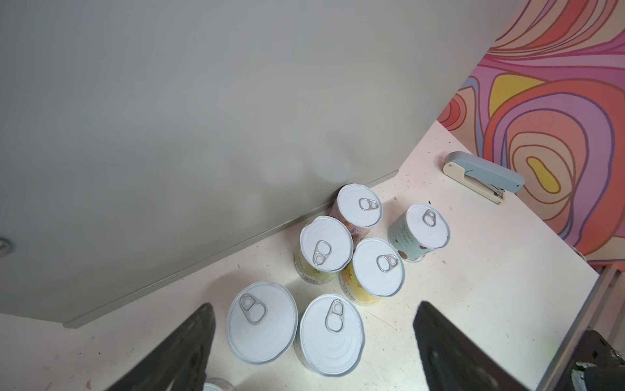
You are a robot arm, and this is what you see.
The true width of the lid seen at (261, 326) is 7 centimetres.
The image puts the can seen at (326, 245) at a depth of 29 centimetres.
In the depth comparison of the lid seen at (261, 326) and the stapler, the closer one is the lid.
